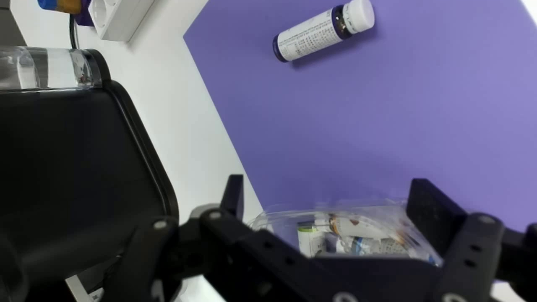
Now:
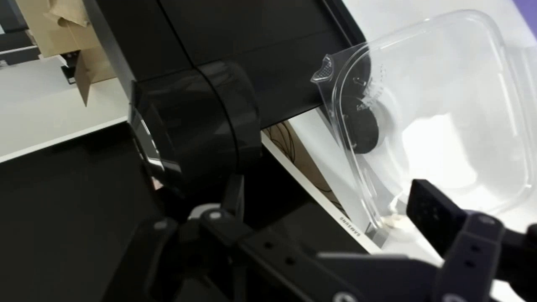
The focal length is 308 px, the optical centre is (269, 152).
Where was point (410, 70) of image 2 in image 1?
hidden
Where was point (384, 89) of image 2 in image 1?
hidden
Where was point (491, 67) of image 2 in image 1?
hidden
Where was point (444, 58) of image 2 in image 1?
hidden
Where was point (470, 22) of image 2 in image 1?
hidden
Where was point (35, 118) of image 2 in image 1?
out of view
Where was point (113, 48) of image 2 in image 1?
out of view
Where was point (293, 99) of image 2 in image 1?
[84, 255]
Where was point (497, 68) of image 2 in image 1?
hidden
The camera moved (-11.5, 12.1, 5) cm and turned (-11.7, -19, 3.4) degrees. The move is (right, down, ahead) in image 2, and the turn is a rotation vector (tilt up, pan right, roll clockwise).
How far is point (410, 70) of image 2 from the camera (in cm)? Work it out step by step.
Same point in image 1: hidden, so can't triangulate
Depth ≈ 39.3 cm
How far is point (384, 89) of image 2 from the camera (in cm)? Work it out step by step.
Same point in image 1: hidden, so can't triangulate
Depth ≈ 43.6 cm
